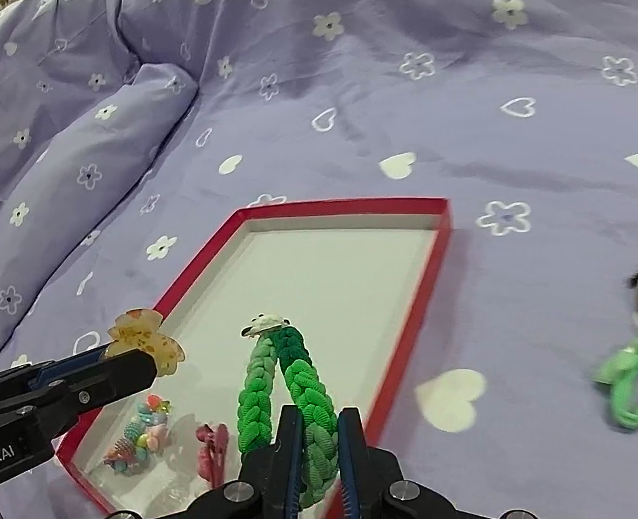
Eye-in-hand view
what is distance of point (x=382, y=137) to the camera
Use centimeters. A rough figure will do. 41 centimeters
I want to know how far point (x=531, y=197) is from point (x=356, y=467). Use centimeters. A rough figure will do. 27 centimeters
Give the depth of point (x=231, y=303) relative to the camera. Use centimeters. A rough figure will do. 31 centimeters
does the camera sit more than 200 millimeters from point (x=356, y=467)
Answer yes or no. no
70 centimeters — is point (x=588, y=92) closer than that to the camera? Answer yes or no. yes
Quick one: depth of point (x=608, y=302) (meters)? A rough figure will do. 0.18 meters
